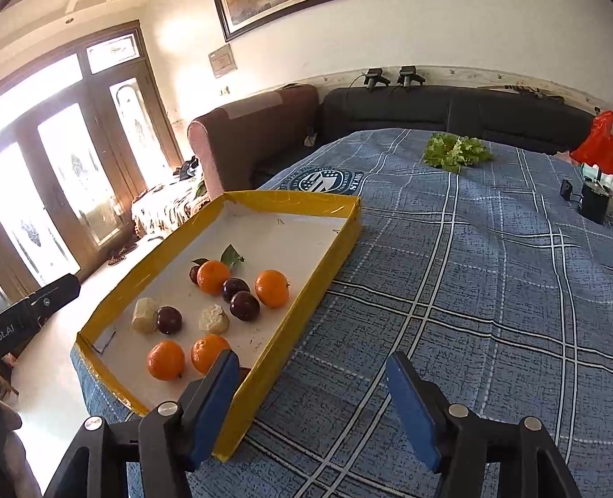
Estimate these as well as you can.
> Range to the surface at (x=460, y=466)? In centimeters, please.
4.2 centimeters
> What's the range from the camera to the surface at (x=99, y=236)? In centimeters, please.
242.5 centimeters
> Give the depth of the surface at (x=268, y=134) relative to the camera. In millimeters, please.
1524 millimeters
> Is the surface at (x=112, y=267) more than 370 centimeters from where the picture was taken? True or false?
False
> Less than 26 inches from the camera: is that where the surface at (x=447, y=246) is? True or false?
True
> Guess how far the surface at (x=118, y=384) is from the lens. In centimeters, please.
18.4 centimeters
